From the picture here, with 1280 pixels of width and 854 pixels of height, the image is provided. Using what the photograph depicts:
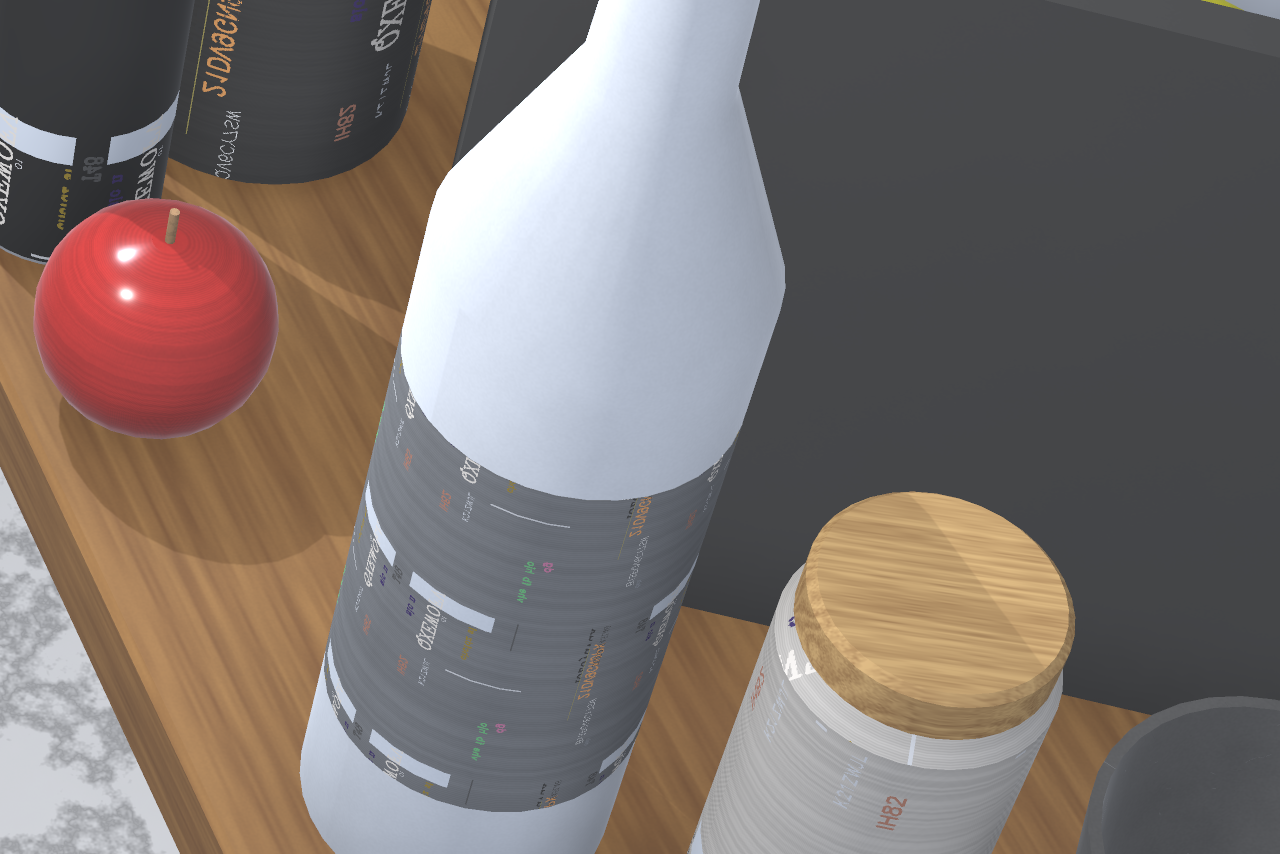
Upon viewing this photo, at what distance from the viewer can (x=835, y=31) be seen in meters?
0.885

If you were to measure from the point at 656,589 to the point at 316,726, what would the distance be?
11.1 cm

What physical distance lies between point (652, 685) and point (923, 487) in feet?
0.329

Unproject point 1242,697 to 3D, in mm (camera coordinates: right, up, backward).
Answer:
(136, -61, -908)

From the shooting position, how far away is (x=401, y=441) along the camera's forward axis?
862 millimetres

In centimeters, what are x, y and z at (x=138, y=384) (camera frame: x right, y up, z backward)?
(-12.4, 1.0, -99.2)

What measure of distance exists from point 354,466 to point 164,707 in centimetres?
9.5

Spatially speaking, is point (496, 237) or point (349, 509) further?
point (349, 509)

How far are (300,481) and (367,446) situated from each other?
0.022 meters

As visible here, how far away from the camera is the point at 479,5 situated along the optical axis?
1.165 metres

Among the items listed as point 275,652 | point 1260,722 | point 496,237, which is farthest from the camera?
point 275,652

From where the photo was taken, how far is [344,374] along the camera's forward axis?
41.62 inches

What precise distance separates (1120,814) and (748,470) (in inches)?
5.39

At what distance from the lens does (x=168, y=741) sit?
969 millimetres

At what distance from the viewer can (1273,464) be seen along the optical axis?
3.165ft

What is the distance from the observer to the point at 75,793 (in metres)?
2.069

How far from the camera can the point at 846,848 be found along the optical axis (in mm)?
869

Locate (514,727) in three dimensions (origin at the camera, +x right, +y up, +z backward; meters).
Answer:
(-0.028, -0.067, -0.898)

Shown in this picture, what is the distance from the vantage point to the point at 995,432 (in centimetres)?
96.9

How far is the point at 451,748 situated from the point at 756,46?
171 millimetres

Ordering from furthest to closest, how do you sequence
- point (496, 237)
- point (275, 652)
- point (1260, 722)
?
1. point (275, 652)
2. point (1260, 722)
3. point (496, 237)

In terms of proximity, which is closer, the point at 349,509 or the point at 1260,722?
the point at 1260,722
